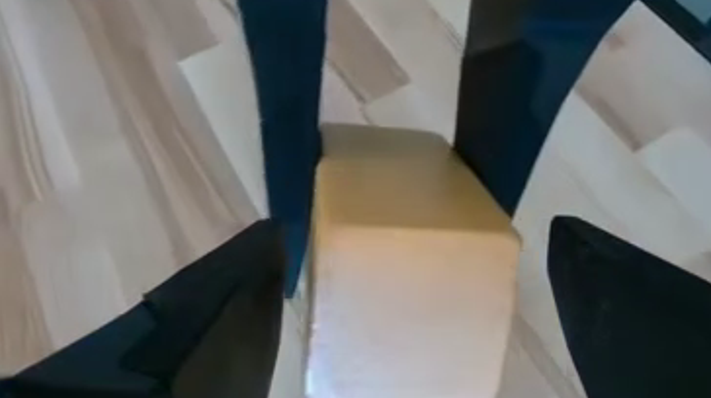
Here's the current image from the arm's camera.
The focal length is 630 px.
Exercise: find the lateral displacement from the fingertips to the orange block. (Unit: metres) Number only. Use signs: + is left. -> 0.007
